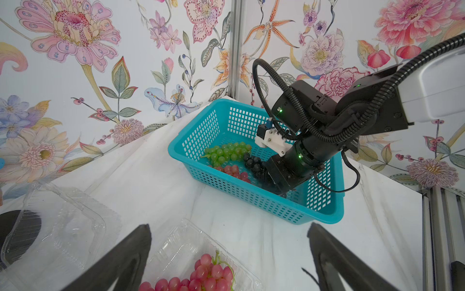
Prompt: What translation, sideways and vertical only, points the jaws at the container at (188, 243)? [cm] Positive means left and down.
Response: 8.3, 21.9

Prompt: The container at (188, 243) — how far ahead of the fingertips along the approach axis? [cm]
Response: 13.7

